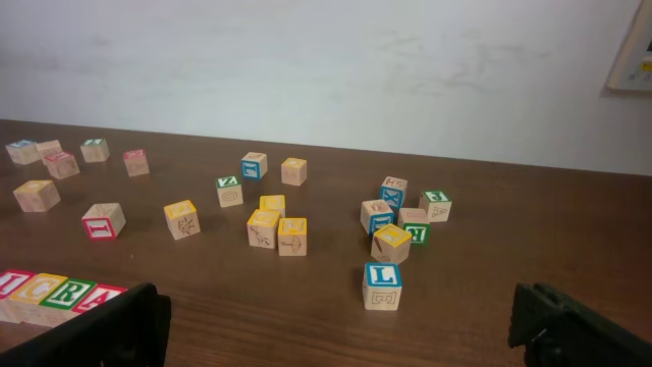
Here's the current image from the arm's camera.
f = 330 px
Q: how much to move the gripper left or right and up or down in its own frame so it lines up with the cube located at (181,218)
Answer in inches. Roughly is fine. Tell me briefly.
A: Move the gripper 6 in left and 5 in down.
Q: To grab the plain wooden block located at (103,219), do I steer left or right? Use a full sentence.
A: To center on the plain wooden block located at (103,219), the arm must translate left.
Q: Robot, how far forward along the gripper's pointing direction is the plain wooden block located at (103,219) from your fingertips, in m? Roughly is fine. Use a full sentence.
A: The approach depth from the fingertips to the plain wooden block located at (103,219) is about 0.25 m.
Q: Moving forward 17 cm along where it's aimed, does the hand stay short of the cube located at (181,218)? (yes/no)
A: yes
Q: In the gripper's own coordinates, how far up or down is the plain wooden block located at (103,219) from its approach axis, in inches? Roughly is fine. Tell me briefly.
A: It's 5 in down in the gripper's frame.
